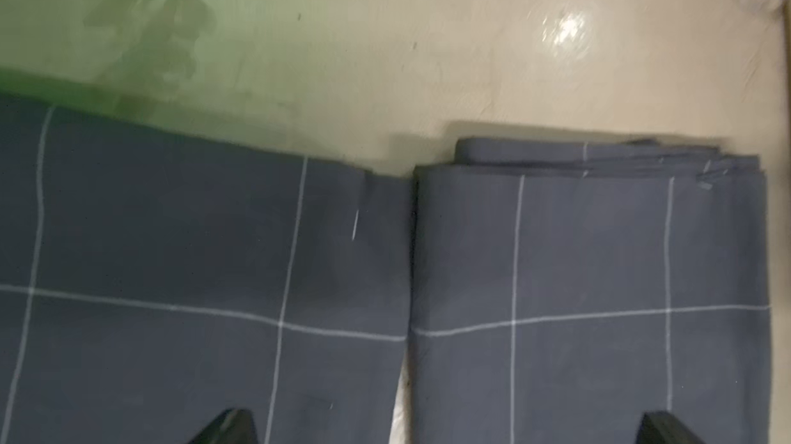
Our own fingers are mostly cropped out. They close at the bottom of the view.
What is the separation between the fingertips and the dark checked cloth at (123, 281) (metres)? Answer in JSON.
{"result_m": 0.139}
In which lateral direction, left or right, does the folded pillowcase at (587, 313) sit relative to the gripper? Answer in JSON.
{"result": "right"}
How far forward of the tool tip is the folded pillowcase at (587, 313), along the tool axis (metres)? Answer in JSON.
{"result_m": 0.105}
